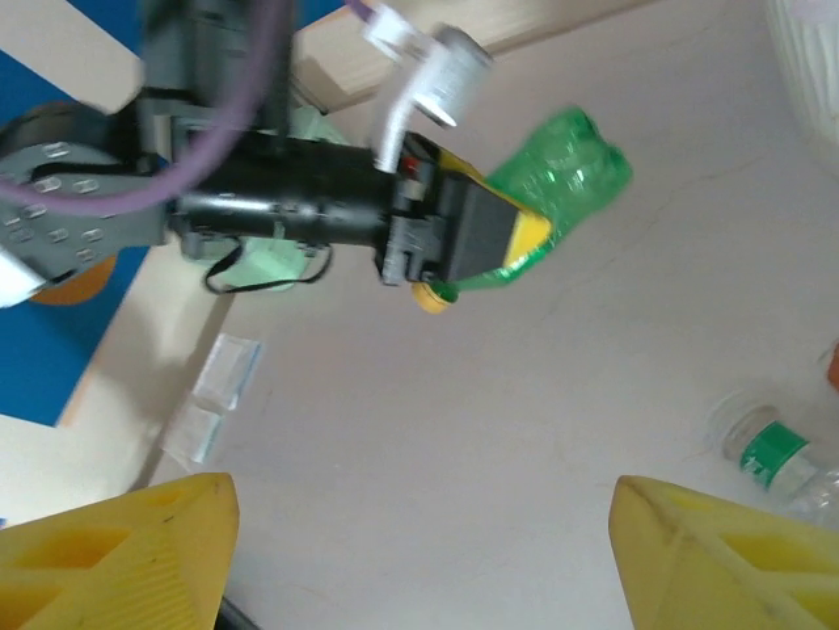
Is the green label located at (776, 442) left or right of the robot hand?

right

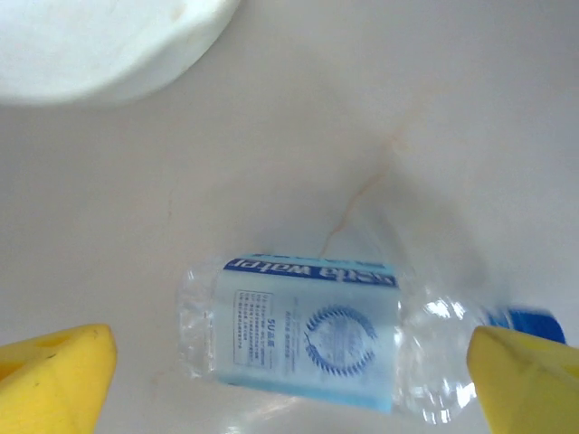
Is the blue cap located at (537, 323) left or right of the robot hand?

right

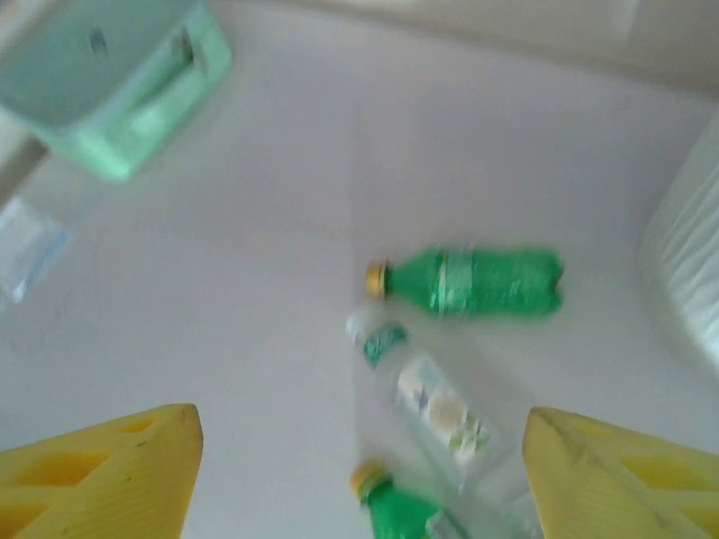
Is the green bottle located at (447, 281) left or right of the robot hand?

right

